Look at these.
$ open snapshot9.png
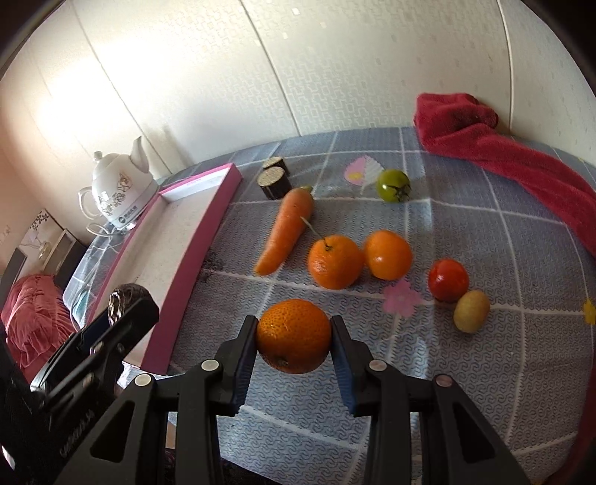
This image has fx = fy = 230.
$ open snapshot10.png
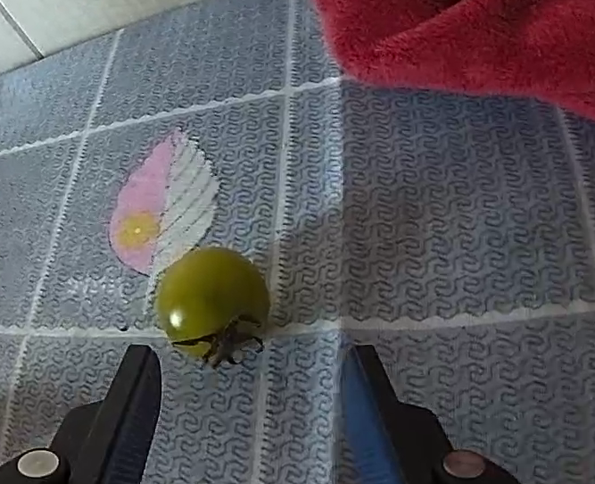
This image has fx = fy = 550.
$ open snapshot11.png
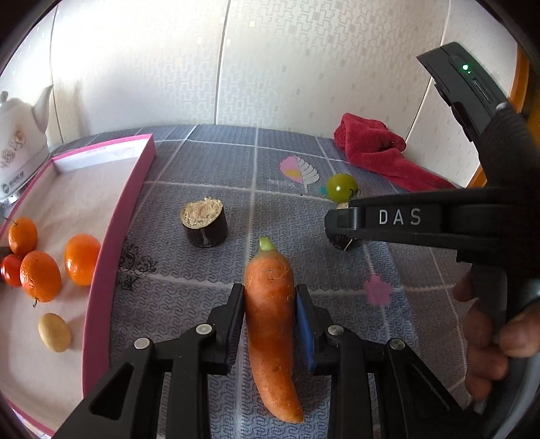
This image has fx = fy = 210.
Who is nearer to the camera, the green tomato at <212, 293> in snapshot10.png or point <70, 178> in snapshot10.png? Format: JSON {"estimate": "green tomato at <212, 293> in snapshot10.png"}
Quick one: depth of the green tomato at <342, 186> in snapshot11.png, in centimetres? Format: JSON {"estimate_cm": 19}
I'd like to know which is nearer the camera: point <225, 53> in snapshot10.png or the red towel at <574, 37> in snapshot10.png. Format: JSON {"estimate": "red towel at <574, 37> in snapshot10.png"}
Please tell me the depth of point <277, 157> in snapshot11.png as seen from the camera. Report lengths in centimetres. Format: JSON {"estimate_cm": 26}
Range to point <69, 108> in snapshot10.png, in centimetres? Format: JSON {"estimate_cm": 27}
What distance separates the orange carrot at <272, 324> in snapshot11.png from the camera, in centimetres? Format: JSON {"estimate_cm": 10}
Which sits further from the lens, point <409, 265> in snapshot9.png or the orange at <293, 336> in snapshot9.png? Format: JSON {"estimate": "point <409, 265> in snapshot9.png"}
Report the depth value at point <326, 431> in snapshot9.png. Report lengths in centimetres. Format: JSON {"estimate_cm": 11}
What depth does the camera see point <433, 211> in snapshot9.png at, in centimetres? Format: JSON {"estimate_cm": 18}
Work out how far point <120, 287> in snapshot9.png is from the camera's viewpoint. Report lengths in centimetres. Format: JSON {"estimate_cm": 13}
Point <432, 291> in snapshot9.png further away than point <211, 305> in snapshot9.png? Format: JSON {"estimate": false}
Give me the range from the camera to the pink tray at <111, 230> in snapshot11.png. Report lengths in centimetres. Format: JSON {"estimate_cm": 11}
